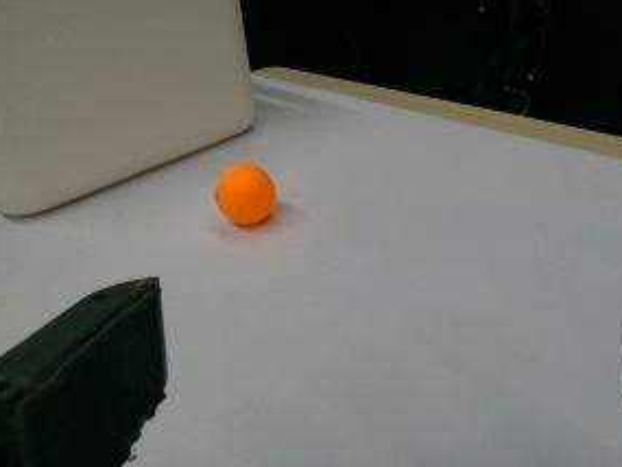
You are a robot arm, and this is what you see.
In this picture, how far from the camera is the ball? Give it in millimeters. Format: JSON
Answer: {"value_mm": 306}
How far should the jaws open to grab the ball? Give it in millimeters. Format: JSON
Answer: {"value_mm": 38}
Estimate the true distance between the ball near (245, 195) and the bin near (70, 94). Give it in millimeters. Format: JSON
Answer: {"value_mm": 158}
